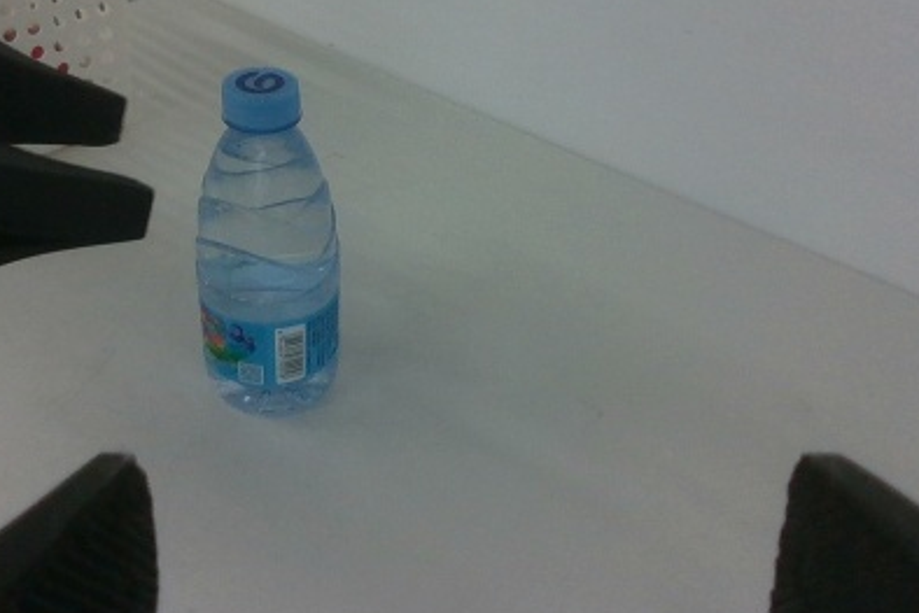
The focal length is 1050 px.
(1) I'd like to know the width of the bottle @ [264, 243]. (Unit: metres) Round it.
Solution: Looks like 0.06 metres.
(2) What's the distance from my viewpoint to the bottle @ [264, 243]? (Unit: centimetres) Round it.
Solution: I'd say 44 centimetres.
